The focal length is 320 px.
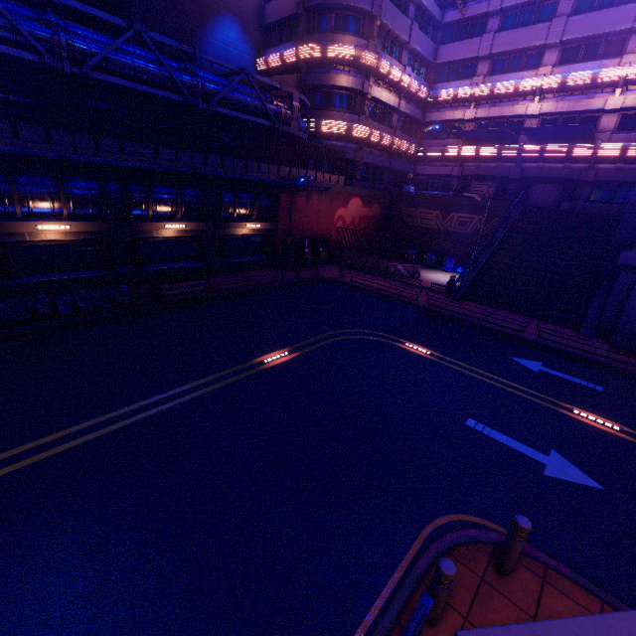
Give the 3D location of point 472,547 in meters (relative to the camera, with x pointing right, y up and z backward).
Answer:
(2.57, -3.80, -5.28)

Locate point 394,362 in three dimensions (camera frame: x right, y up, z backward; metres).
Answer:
(2.74, -1.60, -11.48)

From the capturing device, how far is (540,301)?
700 inches

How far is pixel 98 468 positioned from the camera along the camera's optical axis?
6.26 m

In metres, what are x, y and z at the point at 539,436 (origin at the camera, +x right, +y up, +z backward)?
(5.81, -3.12, -8.35)

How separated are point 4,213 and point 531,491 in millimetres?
19668

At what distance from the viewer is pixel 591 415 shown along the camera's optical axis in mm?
9461

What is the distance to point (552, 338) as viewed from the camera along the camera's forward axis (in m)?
14.6

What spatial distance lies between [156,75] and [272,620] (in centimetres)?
1791

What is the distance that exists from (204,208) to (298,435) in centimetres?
1513

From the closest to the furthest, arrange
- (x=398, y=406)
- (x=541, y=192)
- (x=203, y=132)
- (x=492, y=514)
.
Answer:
(x=492, y=514)
(x=398, y=406)
(x=203, y=132)
(x=541, y=192)

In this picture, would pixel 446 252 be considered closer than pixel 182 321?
No

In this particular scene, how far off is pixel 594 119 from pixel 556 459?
2884 cm

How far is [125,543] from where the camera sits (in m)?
5.04

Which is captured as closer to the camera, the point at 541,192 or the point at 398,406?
the point at 398,406

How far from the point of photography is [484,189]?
2972cm

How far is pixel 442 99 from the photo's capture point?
29734 millimetres

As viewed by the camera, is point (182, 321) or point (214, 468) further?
point (182, 321)

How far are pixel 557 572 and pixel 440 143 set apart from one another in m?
34.3

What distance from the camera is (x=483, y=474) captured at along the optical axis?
7.00m

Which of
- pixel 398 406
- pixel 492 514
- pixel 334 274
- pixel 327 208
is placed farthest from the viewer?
pixel 327 208

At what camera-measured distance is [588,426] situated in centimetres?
895

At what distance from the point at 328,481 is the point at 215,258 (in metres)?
16.4
